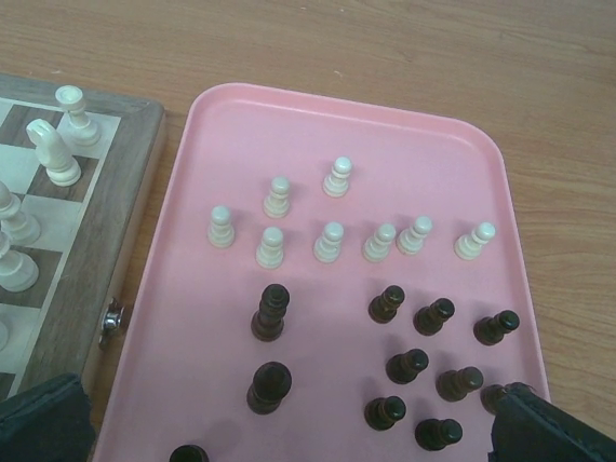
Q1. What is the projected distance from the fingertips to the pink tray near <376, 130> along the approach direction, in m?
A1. 0.250 meters

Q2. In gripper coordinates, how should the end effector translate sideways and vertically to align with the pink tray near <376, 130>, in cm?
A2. 5.8 centimeters right, then 2.2 centimeters up

